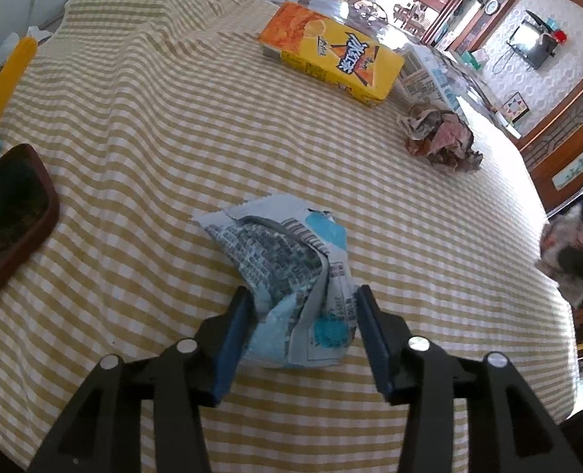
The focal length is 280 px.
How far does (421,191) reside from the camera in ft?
0.710

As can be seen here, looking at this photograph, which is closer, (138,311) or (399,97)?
(138,311)

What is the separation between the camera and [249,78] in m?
0.213

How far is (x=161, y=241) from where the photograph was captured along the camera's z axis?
5.10 inches

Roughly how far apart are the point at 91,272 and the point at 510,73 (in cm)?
385.6

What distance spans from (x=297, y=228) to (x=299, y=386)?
0.077m

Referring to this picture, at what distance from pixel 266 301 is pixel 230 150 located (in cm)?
10.9

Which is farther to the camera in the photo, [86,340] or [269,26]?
[269,26]

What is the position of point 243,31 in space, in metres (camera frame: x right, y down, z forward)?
(-0.059, -0.238, 0.253)

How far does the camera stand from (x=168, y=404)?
0.052m

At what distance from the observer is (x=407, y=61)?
23.0 centimetres

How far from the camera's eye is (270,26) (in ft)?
0.672

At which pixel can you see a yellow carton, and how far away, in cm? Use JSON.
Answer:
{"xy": [333, 55], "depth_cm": 21.3}

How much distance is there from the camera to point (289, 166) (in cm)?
17.9

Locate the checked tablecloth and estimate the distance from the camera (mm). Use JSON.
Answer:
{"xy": [128, 157], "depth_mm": 126}

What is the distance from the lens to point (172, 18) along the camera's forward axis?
195 mm

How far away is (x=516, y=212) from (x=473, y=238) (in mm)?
156

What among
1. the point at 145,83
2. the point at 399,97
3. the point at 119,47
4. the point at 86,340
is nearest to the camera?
the point at 86,340

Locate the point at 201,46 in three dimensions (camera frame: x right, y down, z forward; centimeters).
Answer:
(-9.1, -18.4, 21.2)
